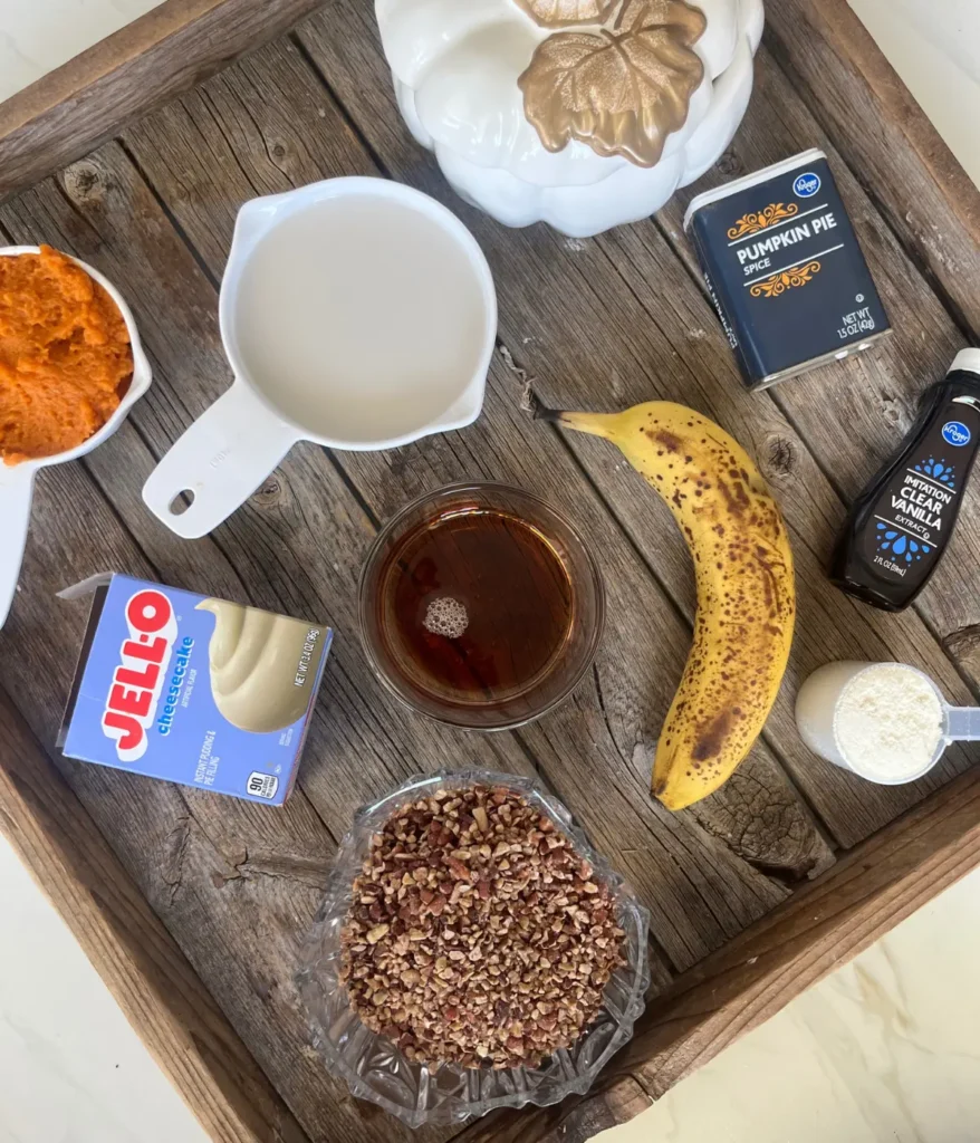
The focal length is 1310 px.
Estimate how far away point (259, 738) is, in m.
0.475
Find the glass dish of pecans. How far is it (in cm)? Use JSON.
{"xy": [472, 950], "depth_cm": 47.5}
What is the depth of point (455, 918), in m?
0.476
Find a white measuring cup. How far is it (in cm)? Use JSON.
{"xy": [325, 380], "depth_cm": 47.1}
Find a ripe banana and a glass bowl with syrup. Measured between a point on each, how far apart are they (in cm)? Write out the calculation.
Ripe banana: pixel (722, 586), depth: about 48.8 cm
Glass bowl with syrup: pixel (481, 607), depth: about 50.6 cm
Gap in the image plane: about 9.0 cm
Depth gap = 50.6 - 48.8 = 1.8 cm
Total distance = sqrt(gap in the image plane^2 + depth gap^2) = sqrt(9.0^2 + 1.8^2) = 9.2 cm
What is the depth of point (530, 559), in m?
0.508
